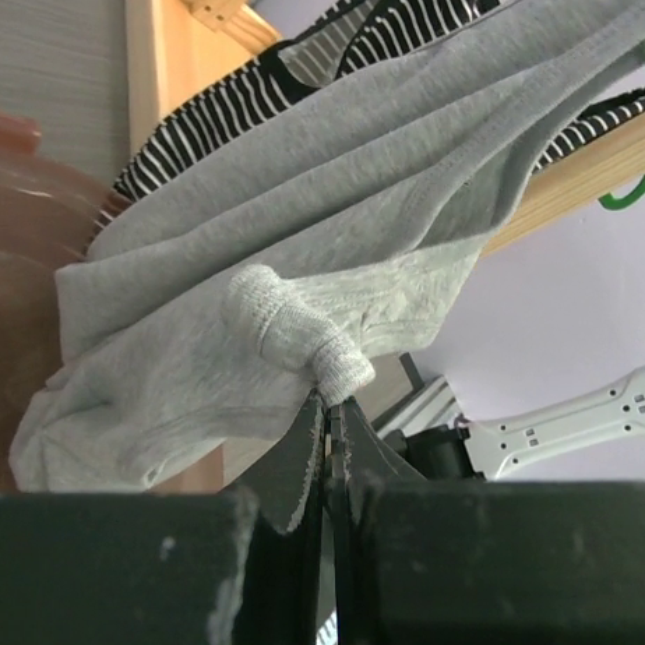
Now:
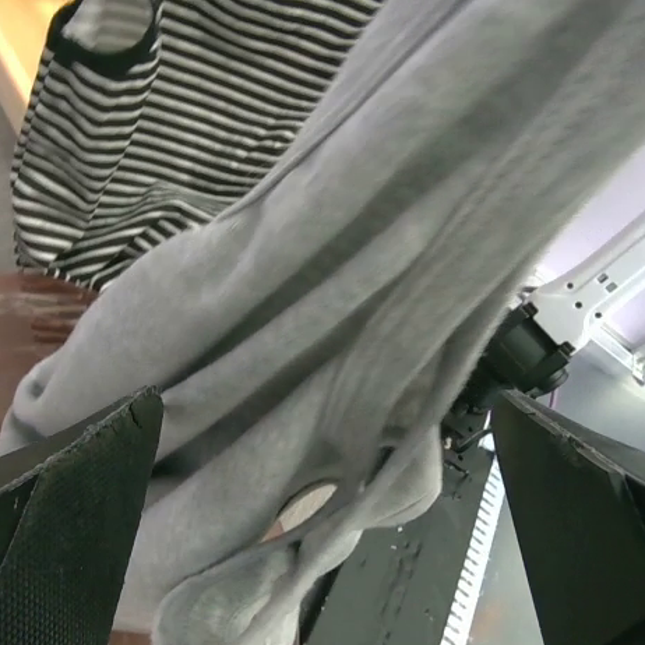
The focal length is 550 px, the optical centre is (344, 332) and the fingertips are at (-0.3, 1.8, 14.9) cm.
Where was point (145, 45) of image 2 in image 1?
[316, 91]
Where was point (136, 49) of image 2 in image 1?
[310, 90]
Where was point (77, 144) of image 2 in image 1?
[229, 126]
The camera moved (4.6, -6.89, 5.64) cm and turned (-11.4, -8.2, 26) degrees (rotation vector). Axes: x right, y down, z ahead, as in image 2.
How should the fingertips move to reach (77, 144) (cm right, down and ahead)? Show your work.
Match in image 1: (229, 126)
Lens distortion: small
Without the rotation = (229, 126) rotated by (11.4, 8.2, -26) degrees = (193, 63)
Parallax in x = 193 − 77 = 116 px
Pixels from centre = 193 − 344 = -151 px
Depth = (focal length × move right − pixels from centre × move ahead) ÷ parallax = (550 × 4.6 − (-151) × 5.64) ÷ 116 = (2530 − (-851.64)) ÷ 116 = 3381.64 ÷ 116 = 29.2 cm
Right of the camera ≈ -14.3 cm
Down from the camera ≈ -10.1 cm
Offset = (right, down, depth) − fingertips = (-14.3, -10.1, 29.2) − (-0.3, 1.8, 14.9) = (-14.0, -11.9, 14.3) cm
Between the fingers? no
